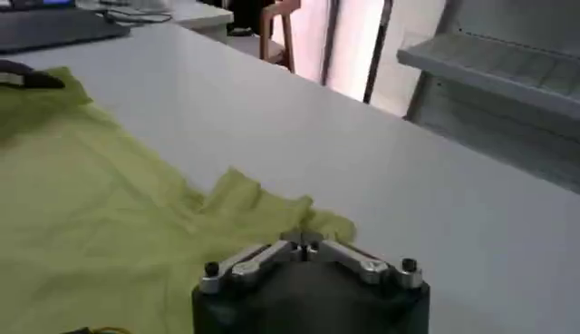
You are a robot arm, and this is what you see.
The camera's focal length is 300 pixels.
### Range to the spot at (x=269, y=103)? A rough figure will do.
around 42 centimetres

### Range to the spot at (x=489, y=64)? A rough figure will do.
around 84 centimetres

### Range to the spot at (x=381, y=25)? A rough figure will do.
around 80 centimetres

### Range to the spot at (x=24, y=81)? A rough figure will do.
around 33 centimetres

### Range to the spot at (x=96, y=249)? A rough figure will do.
around 21 centimetres

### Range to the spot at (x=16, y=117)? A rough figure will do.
around 33 centimetres

